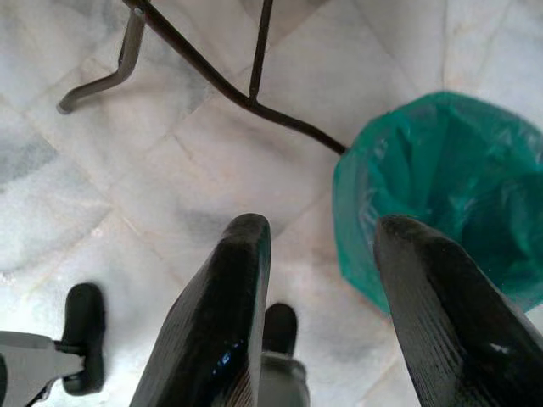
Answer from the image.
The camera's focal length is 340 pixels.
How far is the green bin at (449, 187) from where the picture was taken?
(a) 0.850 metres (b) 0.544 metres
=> (b) 0.544 metres
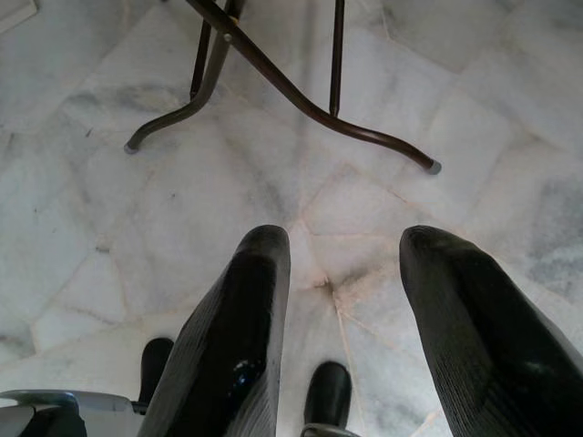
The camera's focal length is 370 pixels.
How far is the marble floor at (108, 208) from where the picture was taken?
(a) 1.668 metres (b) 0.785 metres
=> (b) 0.785 metres
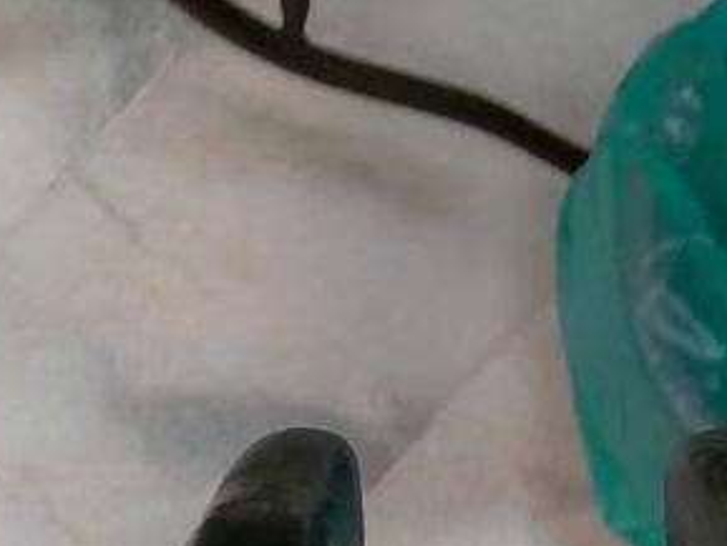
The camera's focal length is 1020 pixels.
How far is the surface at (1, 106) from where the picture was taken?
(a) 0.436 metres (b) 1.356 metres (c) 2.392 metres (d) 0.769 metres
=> (d) 0.769 metres
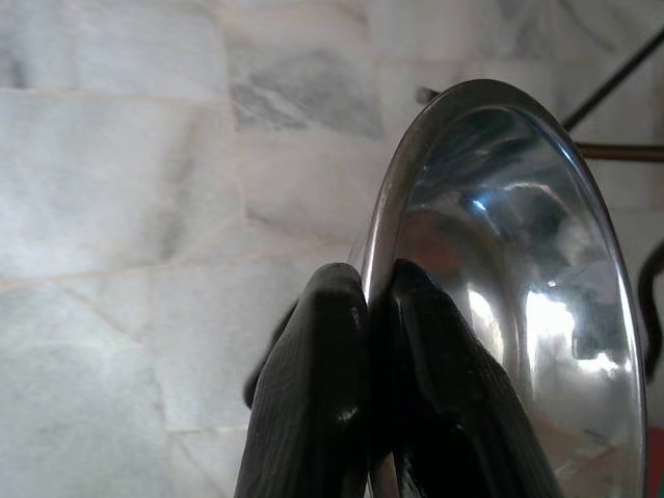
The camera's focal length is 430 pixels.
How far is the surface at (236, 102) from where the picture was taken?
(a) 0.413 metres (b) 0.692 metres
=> (b) 0.692 metres
